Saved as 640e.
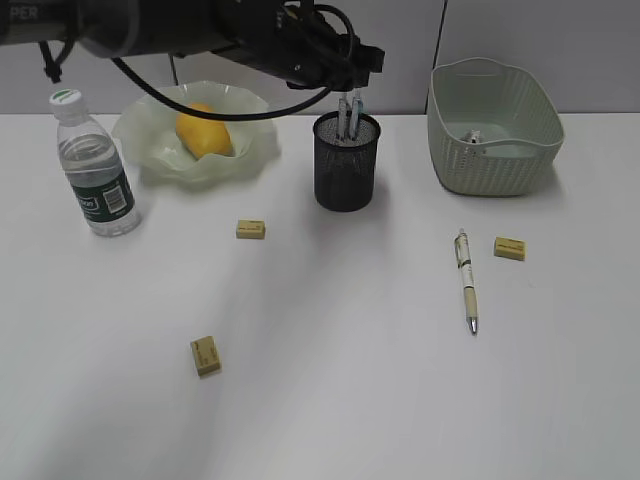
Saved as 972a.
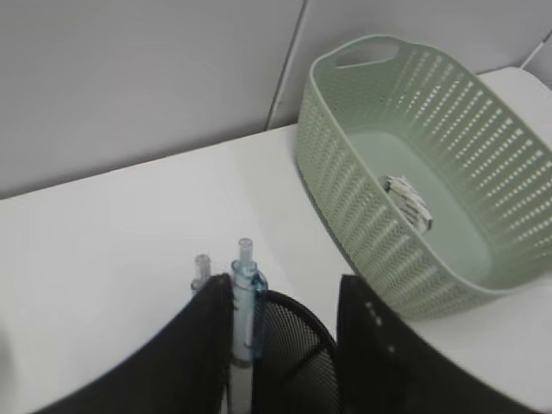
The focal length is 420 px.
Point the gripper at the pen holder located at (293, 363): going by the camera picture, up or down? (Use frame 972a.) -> Down
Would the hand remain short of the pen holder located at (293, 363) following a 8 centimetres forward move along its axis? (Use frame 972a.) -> No
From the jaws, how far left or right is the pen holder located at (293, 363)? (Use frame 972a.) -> 0.5 centimetres right
